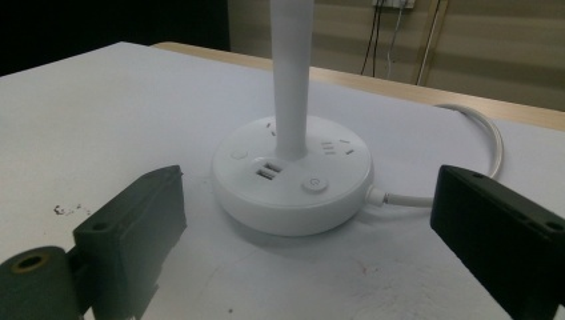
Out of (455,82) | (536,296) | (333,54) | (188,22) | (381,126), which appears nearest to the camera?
(536,296)

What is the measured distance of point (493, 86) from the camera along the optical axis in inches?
47.72

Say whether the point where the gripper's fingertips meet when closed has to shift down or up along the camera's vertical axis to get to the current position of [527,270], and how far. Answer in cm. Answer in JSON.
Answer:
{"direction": "down", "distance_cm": 1.8}

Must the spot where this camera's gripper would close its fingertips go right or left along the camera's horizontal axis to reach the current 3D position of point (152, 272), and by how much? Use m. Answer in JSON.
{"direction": "left", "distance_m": 0.042}

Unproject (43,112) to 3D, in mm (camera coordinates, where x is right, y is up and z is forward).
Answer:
(-277, 54, 333)

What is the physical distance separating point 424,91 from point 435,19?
1.00 meters

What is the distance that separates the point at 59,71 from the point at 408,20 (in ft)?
4.15

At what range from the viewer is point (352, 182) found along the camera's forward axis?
0.599 ft

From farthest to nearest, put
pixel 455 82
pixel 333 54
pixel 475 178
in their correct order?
pixel 333 54 > pixel 455 82 > pixel 475 178

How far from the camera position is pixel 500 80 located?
3.906 feet

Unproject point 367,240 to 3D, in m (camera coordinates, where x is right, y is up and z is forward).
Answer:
(0.054, -0.051, 0.182)

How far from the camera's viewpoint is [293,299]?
6.03 inches

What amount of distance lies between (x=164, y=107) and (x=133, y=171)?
118 mm

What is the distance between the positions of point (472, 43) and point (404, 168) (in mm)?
1241

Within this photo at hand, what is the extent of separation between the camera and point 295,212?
0.550 feet

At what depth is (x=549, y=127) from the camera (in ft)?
1.05

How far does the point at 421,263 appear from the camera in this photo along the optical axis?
6.64 inches

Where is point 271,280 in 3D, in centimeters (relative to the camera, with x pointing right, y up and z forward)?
(-0.6, -6.8, 16.2)

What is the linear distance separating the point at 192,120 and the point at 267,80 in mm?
129

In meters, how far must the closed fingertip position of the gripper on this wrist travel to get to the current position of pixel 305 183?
0.07

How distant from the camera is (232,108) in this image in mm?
330

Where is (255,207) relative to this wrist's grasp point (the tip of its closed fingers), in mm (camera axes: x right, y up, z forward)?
(-25, -22, 59)

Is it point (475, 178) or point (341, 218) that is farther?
point (341, 218)

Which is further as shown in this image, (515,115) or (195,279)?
(515,115)

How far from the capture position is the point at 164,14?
1.05 meters

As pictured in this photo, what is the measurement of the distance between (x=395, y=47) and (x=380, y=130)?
1.20 m

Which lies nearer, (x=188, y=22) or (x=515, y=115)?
(x=515, y=115)
